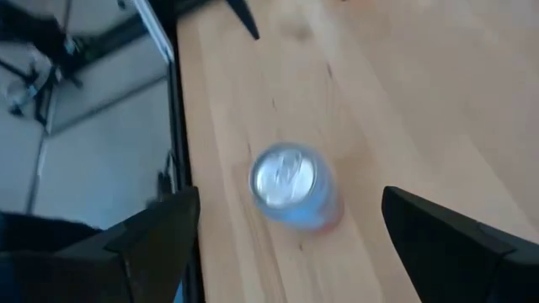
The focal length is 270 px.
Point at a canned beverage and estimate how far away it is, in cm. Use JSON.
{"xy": [290, 178], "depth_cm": 20.8}
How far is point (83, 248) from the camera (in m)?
0.060
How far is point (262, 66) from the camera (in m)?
0.428
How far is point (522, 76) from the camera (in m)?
0.289
